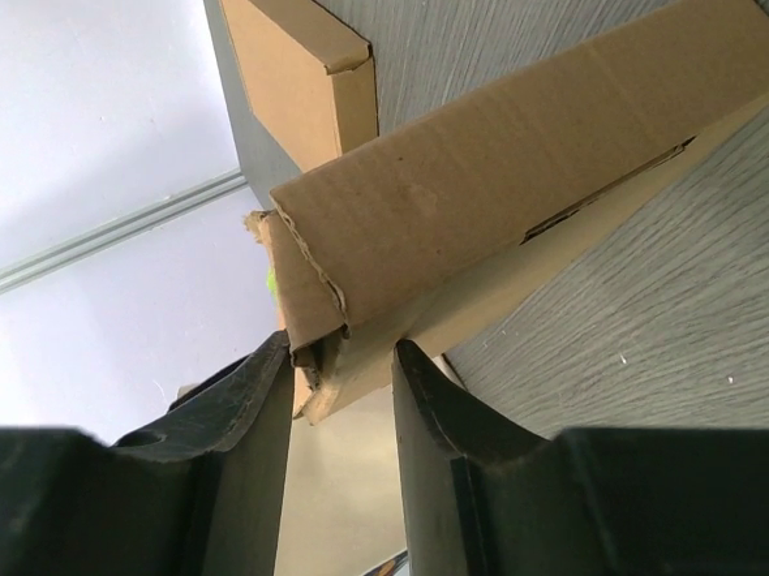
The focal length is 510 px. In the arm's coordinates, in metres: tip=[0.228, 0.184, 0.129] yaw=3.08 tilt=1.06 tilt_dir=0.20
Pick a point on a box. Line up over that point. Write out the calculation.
Box: pixel (417, 237)
Where the gripper would land: (645, 186)
Offset right in the picture ≈ 0.005 m (measured in the arm's xy plane; from this camera angle, the point appears left of the landing spot)
Offset up in the picture ≈ 0.053 m (measured in the arm's xy plane; from this camera angle, the point appears below the landing spot)
Picture right, in the arm's axes = (cos(yaw), sin(yaw)) = (cos(3.08), sin(3.08)) = (-0.998, 0.062)
Picture up, in the arm's axes = (-sin(yaw), cos(yaw)) = (-0.062, -0.998)
Move = offset right × picture right + offset up × picture up = 0.005 × (-0.998, 0.062) + 0.053 × (-0.062, -0.998) = (-0.008, -0.053) m
Target = tip + move = (0.228, 0.184) + (-0.008, -0.053) = (0.220, 0.131) m
Length of the move = √((-0.008)² + (-0.053)²) = 0.054 m
Already lined up (within 0.02 m)? 0.054 ≥ 0.02, so no
